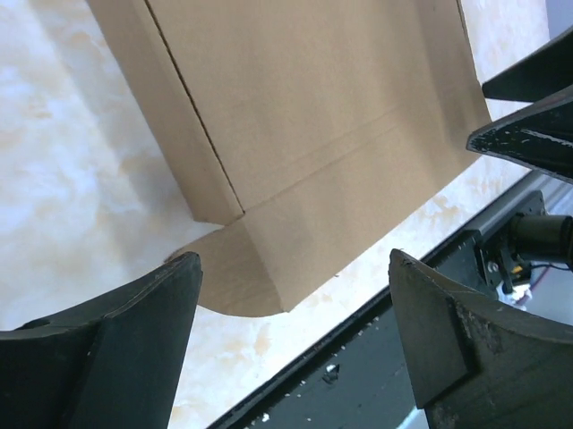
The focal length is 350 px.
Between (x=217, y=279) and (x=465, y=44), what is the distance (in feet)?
0.907

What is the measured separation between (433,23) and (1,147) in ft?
0.957

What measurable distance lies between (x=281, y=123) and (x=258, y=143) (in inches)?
0.73

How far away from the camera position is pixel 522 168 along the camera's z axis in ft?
1.676

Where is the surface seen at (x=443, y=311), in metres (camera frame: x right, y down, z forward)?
(0.041, 0.026, 0.093)

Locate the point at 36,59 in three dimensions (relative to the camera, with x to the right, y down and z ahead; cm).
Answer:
(-12.9, -7.9, 17.6)

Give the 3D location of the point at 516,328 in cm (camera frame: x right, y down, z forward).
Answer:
(4.5, 2.3, 7.0)

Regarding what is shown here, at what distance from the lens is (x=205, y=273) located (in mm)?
179

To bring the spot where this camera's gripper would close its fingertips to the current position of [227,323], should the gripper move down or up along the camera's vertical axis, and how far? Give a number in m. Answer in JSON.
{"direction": "down", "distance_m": 0.056}

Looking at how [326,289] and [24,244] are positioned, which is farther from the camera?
[326,289]

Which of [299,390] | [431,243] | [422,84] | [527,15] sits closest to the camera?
[422,84]

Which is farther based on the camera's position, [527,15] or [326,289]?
[527,15]

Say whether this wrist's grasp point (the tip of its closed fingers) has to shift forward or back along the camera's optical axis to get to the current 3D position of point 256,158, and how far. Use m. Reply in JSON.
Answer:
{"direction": "forward", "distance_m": 0.026}

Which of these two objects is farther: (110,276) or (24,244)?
(110,276)

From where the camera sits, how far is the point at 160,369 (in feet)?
0.347

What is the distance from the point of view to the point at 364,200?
21.9cm

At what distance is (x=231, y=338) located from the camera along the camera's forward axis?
0.244 meters

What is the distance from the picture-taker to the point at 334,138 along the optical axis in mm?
206

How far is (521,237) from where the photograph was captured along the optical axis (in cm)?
44.9

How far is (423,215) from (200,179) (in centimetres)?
26.6

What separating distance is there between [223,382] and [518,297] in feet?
1.457

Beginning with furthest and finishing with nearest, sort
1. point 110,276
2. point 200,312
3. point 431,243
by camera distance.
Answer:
point 431,243 > point 200,312 > point 110,276

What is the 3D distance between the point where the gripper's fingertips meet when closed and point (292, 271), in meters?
0.040

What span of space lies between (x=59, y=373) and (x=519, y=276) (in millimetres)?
525

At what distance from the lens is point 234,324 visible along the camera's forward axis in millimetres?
244

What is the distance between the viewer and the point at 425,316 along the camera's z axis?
0.107 m

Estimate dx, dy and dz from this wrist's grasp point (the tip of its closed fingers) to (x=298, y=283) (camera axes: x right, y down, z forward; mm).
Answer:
(3, 18, 41)
